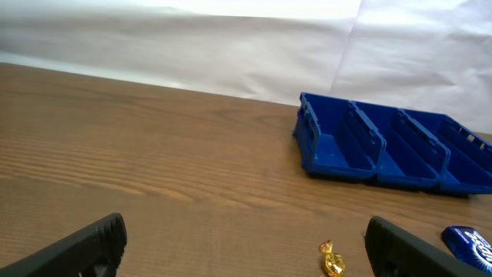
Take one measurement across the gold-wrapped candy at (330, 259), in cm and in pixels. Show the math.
Physical size ≈ 2.3 cm
Opposite edges: (321, 264), (340, 256)
Apparent size = √((340 − 321)² + (264 − 256)²) = 21 px
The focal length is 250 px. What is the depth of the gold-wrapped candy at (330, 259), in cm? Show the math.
Distance = focal length × physical size ÷ apparent size = 250 × 2.3 ÷ 21 = 27.4 cm
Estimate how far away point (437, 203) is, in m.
0.385
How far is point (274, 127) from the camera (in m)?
0.520
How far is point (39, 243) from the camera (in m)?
0.245
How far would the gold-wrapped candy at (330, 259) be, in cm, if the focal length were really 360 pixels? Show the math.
Distance = focal length × physical size ÷ apparent size = 360 × 2.3 ÷ 21 = 39.4 cm
